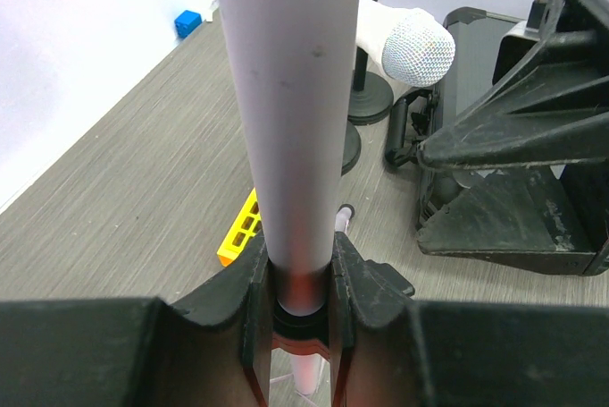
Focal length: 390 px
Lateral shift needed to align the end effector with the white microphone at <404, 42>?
69 millimetres to the right
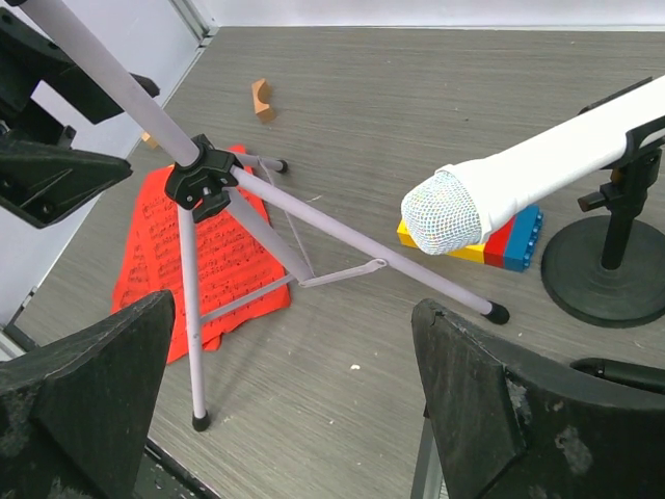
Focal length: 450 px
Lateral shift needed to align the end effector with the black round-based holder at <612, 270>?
297 millimetres to the right
